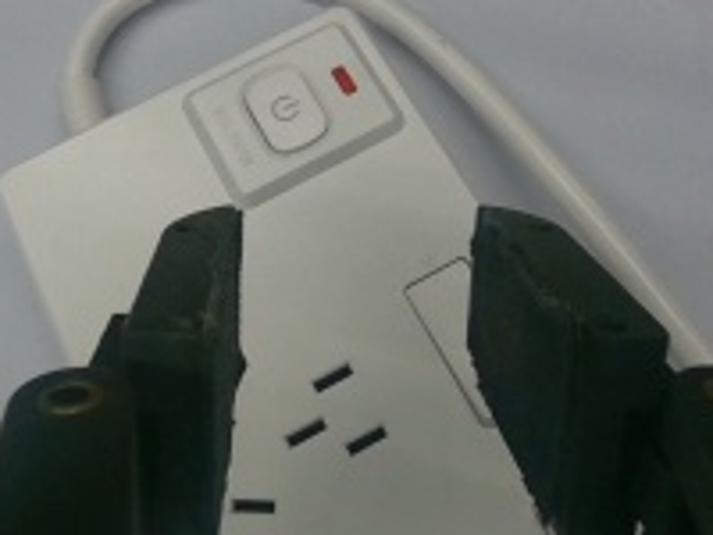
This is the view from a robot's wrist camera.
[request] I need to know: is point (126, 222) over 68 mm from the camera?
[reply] Yes.
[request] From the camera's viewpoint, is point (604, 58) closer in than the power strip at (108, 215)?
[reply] No.
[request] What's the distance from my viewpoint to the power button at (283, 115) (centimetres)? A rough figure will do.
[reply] 16
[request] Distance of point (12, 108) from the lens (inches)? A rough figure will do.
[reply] 7
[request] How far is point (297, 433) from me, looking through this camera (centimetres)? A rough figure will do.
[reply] 14
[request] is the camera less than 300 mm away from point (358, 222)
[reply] Yes.
